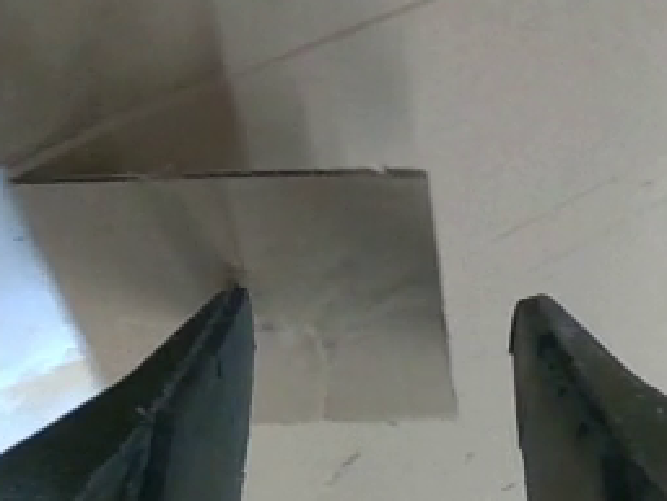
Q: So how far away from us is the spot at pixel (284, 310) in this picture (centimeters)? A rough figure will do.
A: I'd say 16 centimeters.
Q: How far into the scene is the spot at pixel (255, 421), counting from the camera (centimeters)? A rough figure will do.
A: I'd estimate 18 centimeters.
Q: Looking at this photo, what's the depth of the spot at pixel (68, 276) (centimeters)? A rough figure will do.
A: The camera is 15 centimeters from the spot at pixel (68, 276).
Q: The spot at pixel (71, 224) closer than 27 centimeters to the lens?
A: Yes
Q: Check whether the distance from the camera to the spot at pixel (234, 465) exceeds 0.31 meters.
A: No
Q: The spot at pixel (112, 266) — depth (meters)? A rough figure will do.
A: It's 0.15 meters away.
